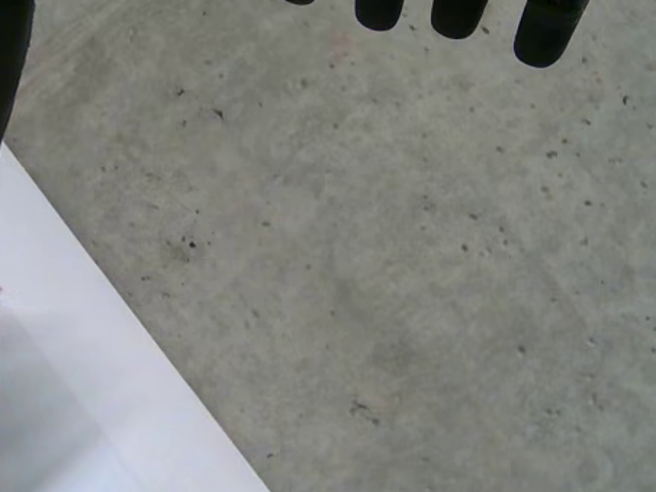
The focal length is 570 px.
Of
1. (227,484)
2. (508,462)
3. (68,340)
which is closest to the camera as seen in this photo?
(68,340)

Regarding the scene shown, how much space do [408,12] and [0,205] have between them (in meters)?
0.37

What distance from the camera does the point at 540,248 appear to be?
0.51 m

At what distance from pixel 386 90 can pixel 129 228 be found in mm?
255

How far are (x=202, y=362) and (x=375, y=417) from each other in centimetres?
15.8

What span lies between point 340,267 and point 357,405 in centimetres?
12.1

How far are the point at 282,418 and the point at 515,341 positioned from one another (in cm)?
21.2

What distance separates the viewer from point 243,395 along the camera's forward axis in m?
0.50

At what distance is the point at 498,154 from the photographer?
501mm

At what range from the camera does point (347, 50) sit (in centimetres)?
49.5

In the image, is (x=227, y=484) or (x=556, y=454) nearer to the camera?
(x=227, y=484)

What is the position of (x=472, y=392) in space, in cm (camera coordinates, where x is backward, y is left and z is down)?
(-50.9, -12.3, 12.6)

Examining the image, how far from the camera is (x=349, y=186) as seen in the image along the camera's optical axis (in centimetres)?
49.8

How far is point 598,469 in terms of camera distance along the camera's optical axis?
0.52 m

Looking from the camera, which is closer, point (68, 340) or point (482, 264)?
point (68, 340)

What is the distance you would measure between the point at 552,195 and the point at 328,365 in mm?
240

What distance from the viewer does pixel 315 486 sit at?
0.51 metres

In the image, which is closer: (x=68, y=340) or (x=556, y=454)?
(x=68, y=340)

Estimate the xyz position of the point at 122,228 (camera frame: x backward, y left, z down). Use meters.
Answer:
(-0.493, 0.182, -0.015)

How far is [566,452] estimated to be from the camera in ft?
1.69

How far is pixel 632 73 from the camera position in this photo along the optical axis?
501 millimetres

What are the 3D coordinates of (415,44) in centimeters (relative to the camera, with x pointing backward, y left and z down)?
(-49.6, -7.5, -17.4)

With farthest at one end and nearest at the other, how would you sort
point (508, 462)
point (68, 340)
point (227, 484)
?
point (508, 462)
point (227, 484)
point (68, 340)
